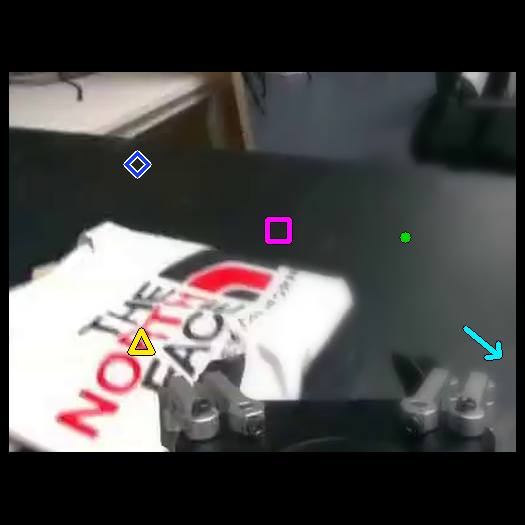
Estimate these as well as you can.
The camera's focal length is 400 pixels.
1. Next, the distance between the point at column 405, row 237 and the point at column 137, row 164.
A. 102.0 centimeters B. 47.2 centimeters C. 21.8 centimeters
B
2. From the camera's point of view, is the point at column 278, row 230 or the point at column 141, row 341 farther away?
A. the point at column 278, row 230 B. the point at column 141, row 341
A
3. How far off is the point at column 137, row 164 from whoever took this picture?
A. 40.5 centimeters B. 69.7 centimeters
B
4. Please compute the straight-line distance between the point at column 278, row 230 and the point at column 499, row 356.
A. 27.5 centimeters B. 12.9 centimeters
A
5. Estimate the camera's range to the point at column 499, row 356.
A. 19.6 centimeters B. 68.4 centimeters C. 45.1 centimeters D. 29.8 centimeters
D
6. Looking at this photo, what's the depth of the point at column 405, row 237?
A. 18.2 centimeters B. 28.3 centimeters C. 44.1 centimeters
C
